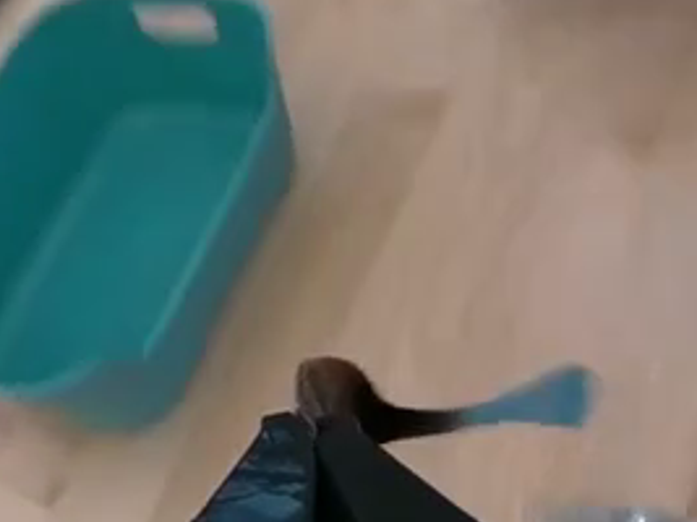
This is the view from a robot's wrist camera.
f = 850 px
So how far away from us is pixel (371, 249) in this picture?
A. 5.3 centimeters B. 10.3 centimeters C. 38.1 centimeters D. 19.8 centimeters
C
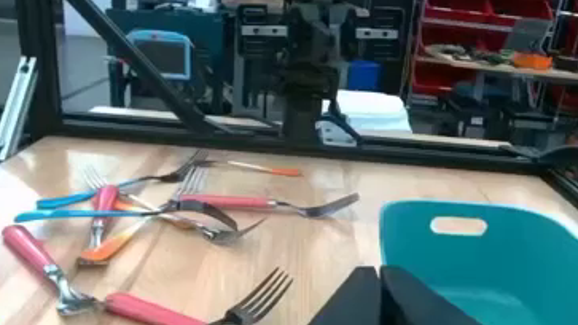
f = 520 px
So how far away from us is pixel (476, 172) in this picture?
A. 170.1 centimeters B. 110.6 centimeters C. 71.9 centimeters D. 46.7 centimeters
C
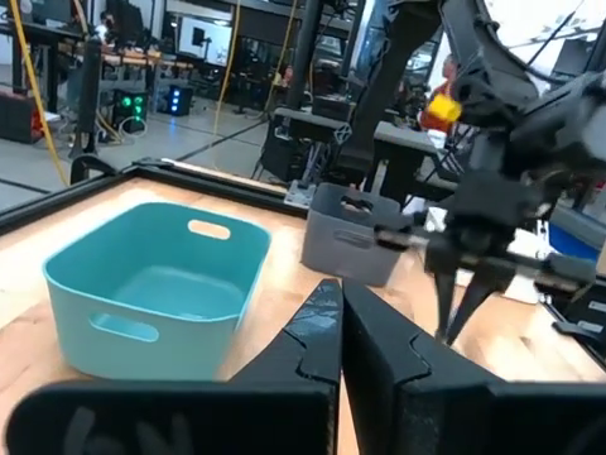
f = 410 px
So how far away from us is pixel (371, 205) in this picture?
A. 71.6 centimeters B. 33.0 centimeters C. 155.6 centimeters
A
